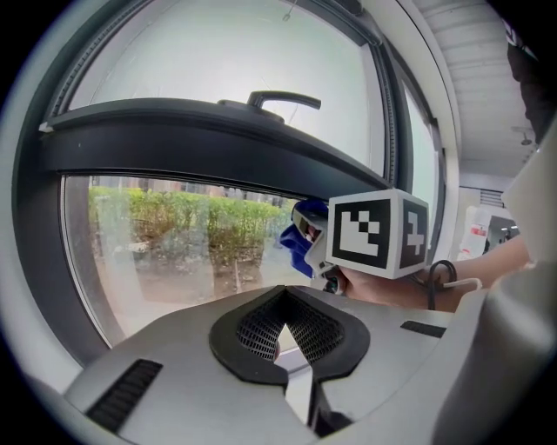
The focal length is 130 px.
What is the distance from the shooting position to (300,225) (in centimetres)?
21.3

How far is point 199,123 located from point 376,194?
0.686 ft

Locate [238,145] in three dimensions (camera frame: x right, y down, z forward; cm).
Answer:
(-5.9, -10.4, 16.1)

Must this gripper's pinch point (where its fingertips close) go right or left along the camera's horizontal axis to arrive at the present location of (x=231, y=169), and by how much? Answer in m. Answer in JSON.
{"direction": "left", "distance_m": 0.077}

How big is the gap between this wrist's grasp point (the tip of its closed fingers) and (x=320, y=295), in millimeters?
31

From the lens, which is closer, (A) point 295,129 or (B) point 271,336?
(B) point 271,336

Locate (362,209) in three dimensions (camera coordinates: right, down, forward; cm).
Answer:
(6.2, -0.9, 9.1)

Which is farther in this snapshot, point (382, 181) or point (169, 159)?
point (382, 181)

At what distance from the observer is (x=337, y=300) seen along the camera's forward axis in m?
0.08

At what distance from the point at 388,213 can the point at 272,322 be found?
0.376ft

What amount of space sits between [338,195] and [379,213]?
18.9 cm

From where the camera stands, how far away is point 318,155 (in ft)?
0.70

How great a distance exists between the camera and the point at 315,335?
0.07 metres

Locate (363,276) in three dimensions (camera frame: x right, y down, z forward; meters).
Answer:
(0.084, 0.058, 0.116)

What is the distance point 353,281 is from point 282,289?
83 millimetres

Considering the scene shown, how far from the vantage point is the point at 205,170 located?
0.497 ft

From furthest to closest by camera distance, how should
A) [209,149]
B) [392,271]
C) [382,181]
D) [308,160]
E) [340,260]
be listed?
1. [382,181]
2. [308,160]
3. [209,149]
4. [340,260]
5. [392,271]

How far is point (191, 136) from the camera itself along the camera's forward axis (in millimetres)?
130

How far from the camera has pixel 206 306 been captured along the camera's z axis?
0.07 m

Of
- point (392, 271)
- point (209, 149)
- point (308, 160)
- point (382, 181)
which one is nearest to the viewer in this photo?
point (392, 271)

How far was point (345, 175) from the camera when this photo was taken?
9.79 inches

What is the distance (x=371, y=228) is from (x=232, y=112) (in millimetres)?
204

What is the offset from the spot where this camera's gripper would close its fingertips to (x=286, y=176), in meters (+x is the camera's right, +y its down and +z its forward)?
(0.000, -0.124, 0.093)

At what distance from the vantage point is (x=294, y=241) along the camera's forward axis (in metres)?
0.24

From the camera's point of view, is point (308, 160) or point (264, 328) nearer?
point (264, 328)

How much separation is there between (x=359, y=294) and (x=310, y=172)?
19.6 cm

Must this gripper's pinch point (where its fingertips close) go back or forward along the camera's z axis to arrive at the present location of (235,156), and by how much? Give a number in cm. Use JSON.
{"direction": "forward", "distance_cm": 5.4}
